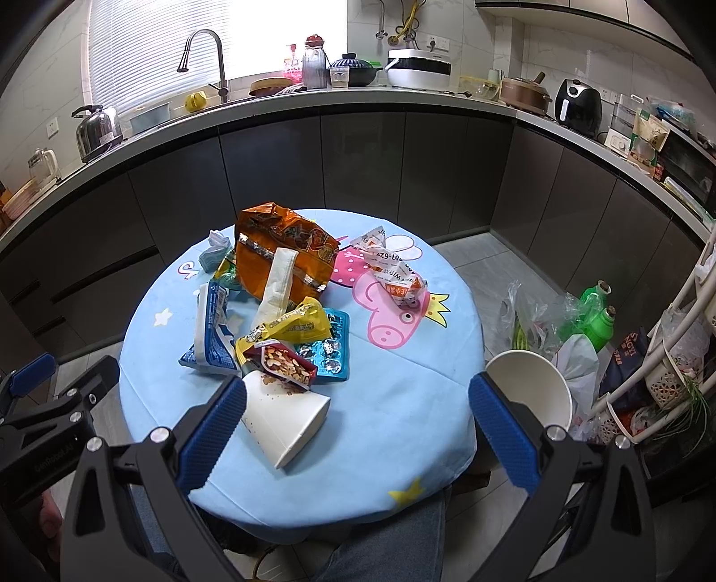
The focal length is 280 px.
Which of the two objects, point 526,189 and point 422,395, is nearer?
point 422,395

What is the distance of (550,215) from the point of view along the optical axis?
3.573ft

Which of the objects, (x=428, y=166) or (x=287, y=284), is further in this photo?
(x=428, y=166)

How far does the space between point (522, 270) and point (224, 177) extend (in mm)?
1480

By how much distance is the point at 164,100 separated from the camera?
0.793 metres

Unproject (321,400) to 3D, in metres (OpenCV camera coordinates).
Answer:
(-0.035, 0.098, 0.247)

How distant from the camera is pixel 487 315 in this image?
1.108m

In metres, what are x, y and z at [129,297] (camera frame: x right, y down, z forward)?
(-0.973, 0.000, 0.861)

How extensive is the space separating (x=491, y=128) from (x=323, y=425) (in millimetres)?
1402

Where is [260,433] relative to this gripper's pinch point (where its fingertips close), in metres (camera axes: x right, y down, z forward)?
(-0.092, 0.089, 0.092)

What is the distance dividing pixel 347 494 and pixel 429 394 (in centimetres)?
14.1

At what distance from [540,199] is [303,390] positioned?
1424 millimetres

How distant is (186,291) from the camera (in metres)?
0.403

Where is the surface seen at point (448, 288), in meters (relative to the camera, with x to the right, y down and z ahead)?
(0.134, -0.013, 0.402)

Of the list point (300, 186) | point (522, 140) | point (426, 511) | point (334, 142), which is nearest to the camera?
point (426, 511)

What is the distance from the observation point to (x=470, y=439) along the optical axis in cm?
26.8

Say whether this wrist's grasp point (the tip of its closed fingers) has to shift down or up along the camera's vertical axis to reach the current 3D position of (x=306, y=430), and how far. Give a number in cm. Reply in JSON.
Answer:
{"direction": "down", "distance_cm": 8.3}

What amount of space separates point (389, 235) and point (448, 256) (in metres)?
0.976

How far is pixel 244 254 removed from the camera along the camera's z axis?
13.99 inches

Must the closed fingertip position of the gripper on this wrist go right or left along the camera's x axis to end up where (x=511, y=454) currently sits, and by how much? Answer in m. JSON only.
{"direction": "right", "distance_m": 0.049}

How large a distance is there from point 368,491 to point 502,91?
176.3cm

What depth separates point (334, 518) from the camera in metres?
0.196

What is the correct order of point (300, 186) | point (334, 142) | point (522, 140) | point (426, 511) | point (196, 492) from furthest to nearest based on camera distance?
point (522, 140)
point (300, 186)
point (334, 142)
point (426, 511)
point (196, 492)

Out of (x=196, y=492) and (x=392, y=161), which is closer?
(x=196, y=492)

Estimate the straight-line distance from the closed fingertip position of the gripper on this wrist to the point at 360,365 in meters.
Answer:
0.193

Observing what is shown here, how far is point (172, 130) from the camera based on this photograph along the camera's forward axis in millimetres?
577

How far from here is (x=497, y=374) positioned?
46.6 cm
